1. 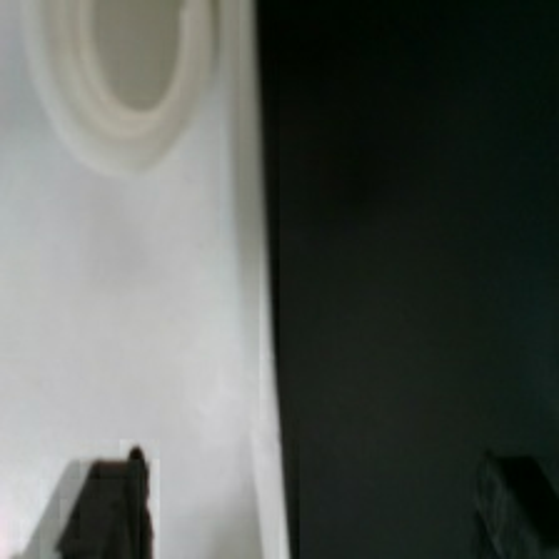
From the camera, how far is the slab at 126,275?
114 mm

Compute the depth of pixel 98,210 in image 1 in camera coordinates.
109 mm

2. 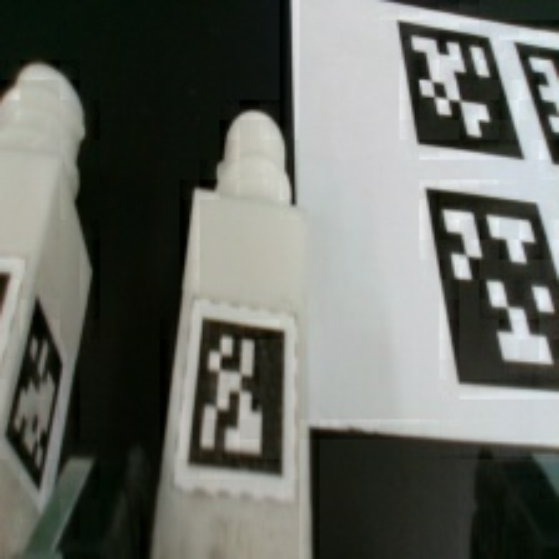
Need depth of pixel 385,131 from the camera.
167 mm

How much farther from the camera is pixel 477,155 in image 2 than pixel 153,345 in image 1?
50 mm

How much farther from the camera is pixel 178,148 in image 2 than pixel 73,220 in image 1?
41 mm

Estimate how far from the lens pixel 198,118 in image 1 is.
108 mm

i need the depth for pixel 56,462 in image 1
123 mm

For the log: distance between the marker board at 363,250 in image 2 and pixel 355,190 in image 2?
17 mm

